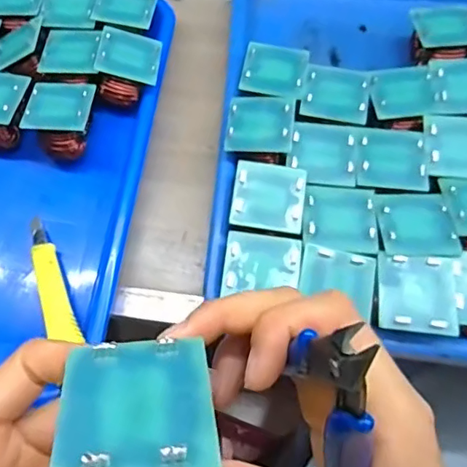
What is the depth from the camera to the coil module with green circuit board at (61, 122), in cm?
39.2
